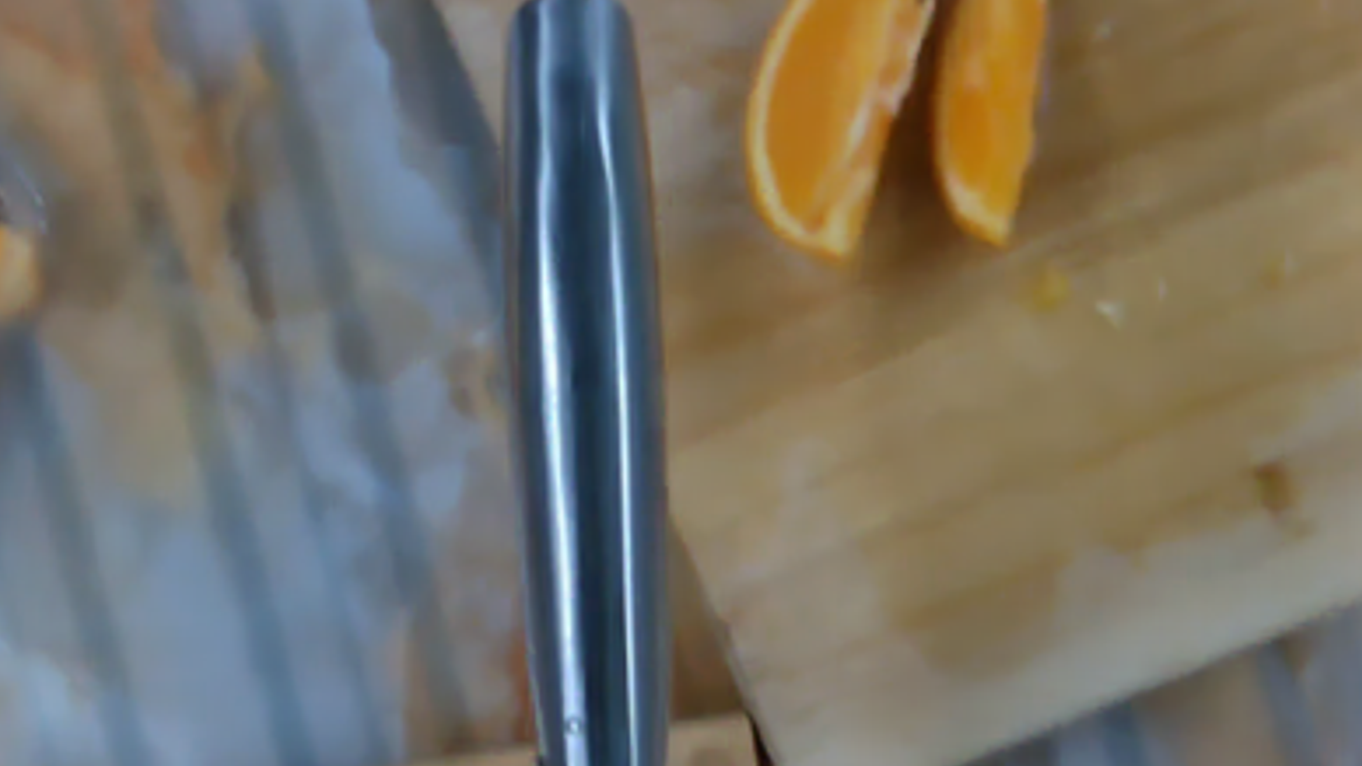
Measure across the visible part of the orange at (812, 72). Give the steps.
True size ≈ 3.3 cm
Edge pixels: (764, 56), (900, 101)
Size in the image = √((900 − 764)² + (101 − 56)²) = 143 px
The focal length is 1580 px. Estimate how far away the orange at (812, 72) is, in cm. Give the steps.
Depth = focal length × true size ÷ size in the image = 1580 × 3.3 ÷ 143 = 36.5 cm
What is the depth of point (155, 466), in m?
0.399
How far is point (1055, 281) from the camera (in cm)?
37.6
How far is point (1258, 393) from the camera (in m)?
0.375
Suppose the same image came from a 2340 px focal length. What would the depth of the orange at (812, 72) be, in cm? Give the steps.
Depth = focal length × true size ÷ size in the image = 2340 × 3.3 ÷ 143 = 54.0 cm
